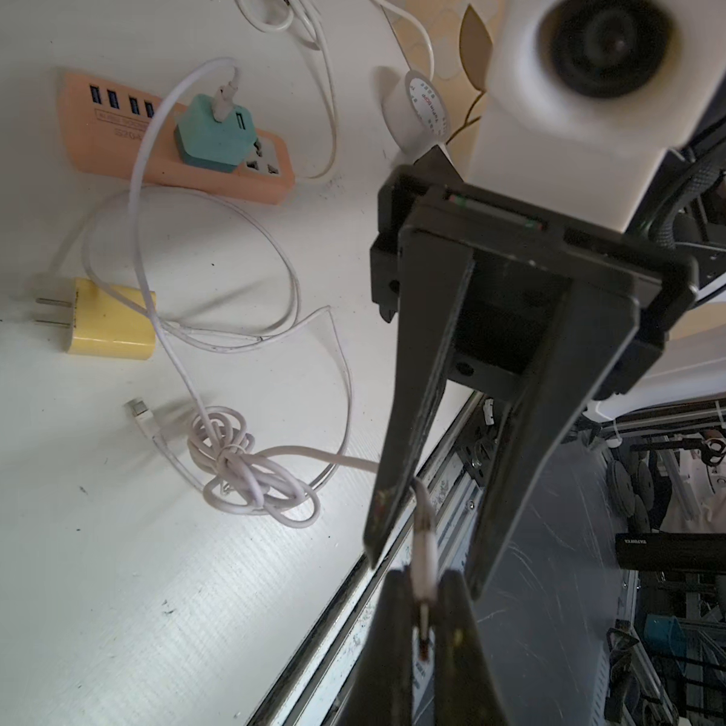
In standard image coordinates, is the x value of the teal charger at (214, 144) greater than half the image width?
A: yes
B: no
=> B
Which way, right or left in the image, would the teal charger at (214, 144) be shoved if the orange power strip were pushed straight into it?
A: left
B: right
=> B
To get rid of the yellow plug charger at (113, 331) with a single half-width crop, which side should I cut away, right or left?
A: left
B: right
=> A
